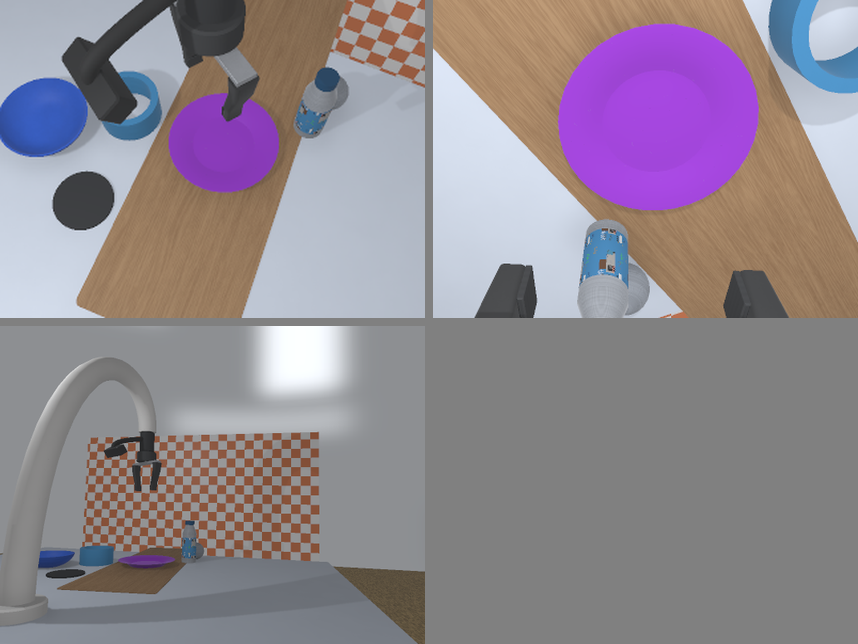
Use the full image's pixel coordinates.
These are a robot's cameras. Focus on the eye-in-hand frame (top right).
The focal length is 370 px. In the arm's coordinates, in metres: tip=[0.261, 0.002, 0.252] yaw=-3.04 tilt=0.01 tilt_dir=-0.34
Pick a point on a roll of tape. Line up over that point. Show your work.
Roll of tape: pixel (842, 68)
Spot straight below the gripper: (627, 84)
Error right in the image: about 0.159 m
Error up in the image: about 0.023 m
Image right, in the arm's axes = (cos(yaw), sin(yaw)) = (cos(-3.04), sin(-3.04)) = (-0.995, -0.101)
Image up, in the arm's axes = (-sin(yaw), cos(yaw)) = (0.101, -0.995)
Move = error right * image right + error up * image up = 0.159 * (-0.995, -0.101) + 0.023 * (0.101, -0.995) = (-0.156, -0.039) m
Target = tip + move = (0.261, 0.002) + (-0.156, -0.039) = (0.105, -0.037) m
Length of the move = sqrt((-0.156)^2 + (-0.039)^2) = 0.161 m
Lined up before the move (within 0.02 m)? 0.161 >= 0.02, so no
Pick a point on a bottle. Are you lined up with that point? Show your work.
Bottle: pixel (604, 286)
Spot straight below the gripper: (627, 84)
Error right in the image: about -0.015 m
Error up in the image: about -0.145 m
Image right, in the arm's axes = (cos(yaw), sin(yaw)) = (cos(-3.04), sin(-3.04)) = (-0.995, -0.101)
Image up, in the arm's axes = (-sin(yaw), cos(yaw)) = (0.101, -0.995)
Move = error right * image right + error up * image up = -0.015 * (-0.995, -0.101) + (-0.145) * (0.101, -0.995) = (0.000, 0.146) m
Target = tip + move = (0.261, 0.002) + (0.000, 0.146) = (0.261, 0.148) m
Length of the move = sqrt(0.000^2 + 0.146^2) = 0.146 m
Lined up (within 0.02 m)? 0.146 >= 0.02, so no
